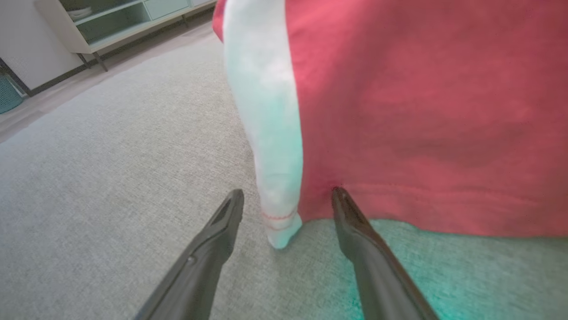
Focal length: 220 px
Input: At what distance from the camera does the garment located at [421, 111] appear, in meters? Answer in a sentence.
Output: The picture puts the garment located at [421, 111] at a depth of 0.078 m.
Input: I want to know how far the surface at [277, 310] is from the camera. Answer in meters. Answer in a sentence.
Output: The depth of the surface at [277, 310] is 0.086 m.
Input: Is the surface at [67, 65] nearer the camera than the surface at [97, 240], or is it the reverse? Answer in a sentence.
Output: In this photo, of the surface at [67, 65] and the surface at [97, 240], the one closer to the camera is the surface at [97, 240].
